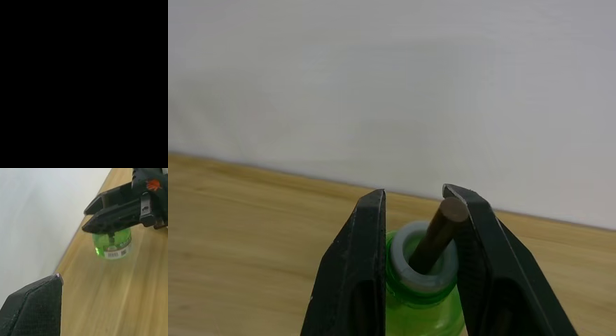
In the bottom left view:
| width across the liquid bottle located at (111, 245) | 1.7 inches |
